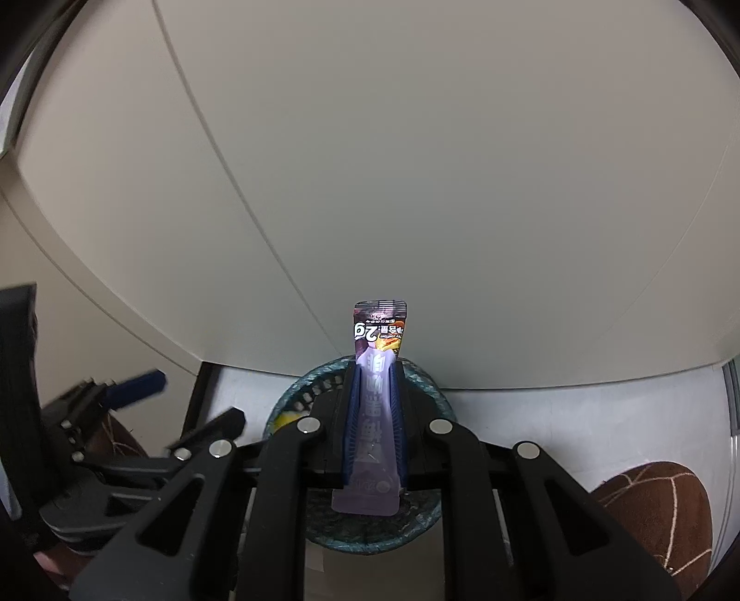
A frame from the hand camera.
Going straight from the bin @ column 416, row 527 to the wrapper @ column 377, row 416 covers 28.2 cm.
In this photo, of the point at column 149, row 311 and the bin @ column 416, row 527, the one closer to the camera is the bin @ column 416, row 527.
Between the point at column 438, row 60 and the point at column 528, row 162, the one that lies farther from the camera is the point at column 528, row 162.
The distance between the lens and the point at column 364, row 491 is 8.3 cm.
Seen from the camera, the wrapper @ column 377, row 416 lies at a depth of 10.8 cm.
